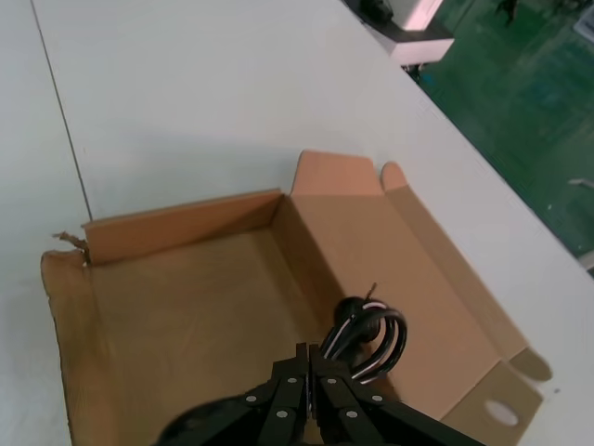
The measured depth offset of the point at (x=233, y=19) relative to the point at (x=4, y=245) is 0.30 meters.
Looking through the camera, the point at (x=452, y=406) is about 0.29 meters away.
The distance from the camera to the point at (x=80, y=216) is 0.33 meters.
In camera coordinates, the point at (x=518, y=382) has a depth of 0.34 meters.
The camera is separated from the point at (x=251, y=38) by 0.58 meters.
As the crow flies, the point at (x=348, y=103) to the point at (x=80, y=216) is 0.40 meters.
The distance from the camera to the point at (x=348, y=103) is 0.56 meters.
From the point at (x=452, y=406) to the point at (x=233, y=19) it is 0.62 meters.
